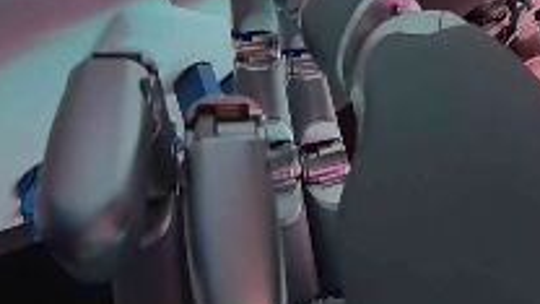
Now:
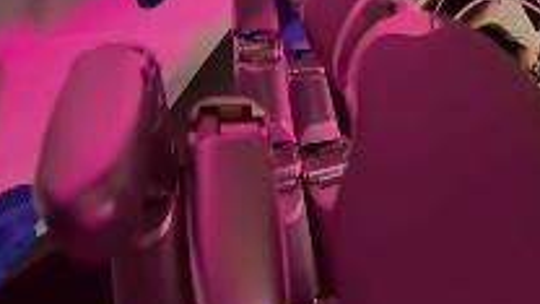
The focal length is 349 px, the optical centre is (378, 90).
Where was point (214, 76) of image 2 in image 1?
hidden
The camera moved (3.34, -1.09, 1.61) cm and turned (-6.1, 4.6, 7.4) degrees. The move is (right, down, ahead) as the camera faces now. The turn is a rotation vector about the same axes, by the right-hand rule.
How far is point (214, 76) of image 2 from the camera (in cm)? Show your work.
In image 1: hidden, so can't triangulate
Estimated depth ≈ 31.5 cm
